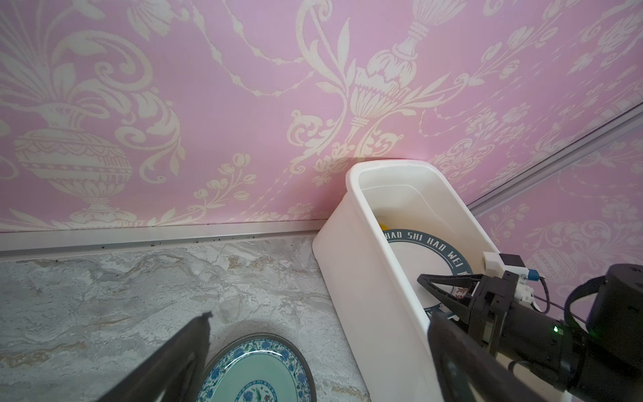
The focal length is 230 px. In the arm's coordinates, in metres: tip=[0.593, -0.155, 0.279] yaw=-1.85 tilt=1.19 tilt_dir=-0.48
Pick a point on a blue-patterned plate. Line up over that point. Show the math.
Blue-patterned plate: at (260, 370)
Where the gripper would land: (224, 371)
Gap right in the picture: about 0.044 m
Gap up in the picture: about 0.001 m
Picture right, in the arm's axes = (cos(yaw), sin(yaw)) = (cos(-1.85), sin(-1.85)) = (-0.276, -0.961)
Picture up, in the arm's axes = (-sin(yaw), cos(yaw)) = (0.961, -0.276)
Move = gap right * picture right + gap up * picture up = 0.044 * (-0.276, -0.961) + 0.001 * (0.961, -0.276) = (-0.011, -0.043) m
Target = tip + move = (0.593, -0.155) + (-0.011, -0.043) = (0.582, -0.198) m
Distance to move = sqrt((-0.011)^2 + (-0.043)^2) = 0.044 m
Lined up to begin with (within 0.02 m)? 0.044 >= 0.02, so no
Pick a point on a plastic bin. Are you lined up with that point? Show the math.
Plastic bin: at (400, 193)
Where the gripper would land: (224, 371)
Gap right in the picture: about 0.248 m
Gap up in the picture: about 0.258 m
Picture right, in the arm's axes = (cos(yaw), sin(yaw)) = (cos(-1.85), sin(-1.85)) = (-0.276, -0.961)
Picture up, in the arm's axes = (-sin(yaw), cos(yaw)) = (0.961, -0.276)
Move = gap right * picture right + gap up * picture up = 0.248 * (-0.276, -0.961) + 0.258 * (0.961, -0.276) = (0.179, -0.310) m
Target = tip + move = (0.593, -0.155) + (0.179, -0.310) = (0.772, -0.465) m
Distance to move = sqrt(0.179^2 + (-0.310)^2) = 0.358 m
Lined up (within 0.02 m)? 0.358 >= 0.02, so no
